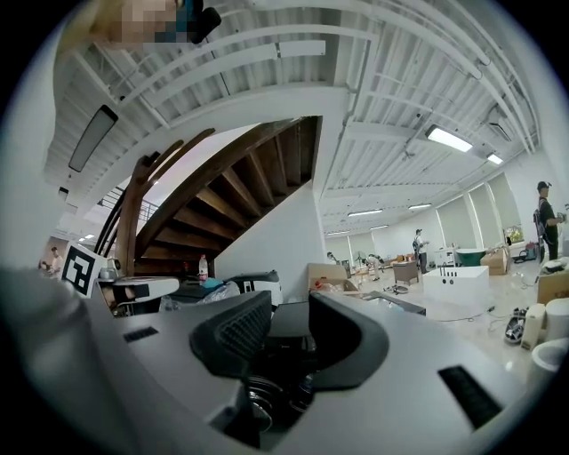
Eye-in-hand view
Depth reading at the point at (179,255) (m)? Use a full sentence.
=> From the lens, the point at (179,255) is about 1.33 meters away.
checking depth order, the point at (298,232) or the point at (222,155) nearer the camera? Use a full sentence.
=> In the depth comparison of the point at (298,232) and the point at (222,155), the closer one is the point at (222,155).
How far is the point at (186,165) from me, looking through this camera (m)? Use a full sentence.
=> The camera sees the point at (186,165) at a depth of 0.92 meters.
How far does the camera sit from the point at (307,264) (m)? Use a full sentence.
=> The photo places the point at (307,264) at a depth of 1.95 meters.
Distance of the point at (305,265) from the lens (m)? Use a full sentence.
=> From the viewpoint of this photo, the point at (305,265) is 1.95 meters away.
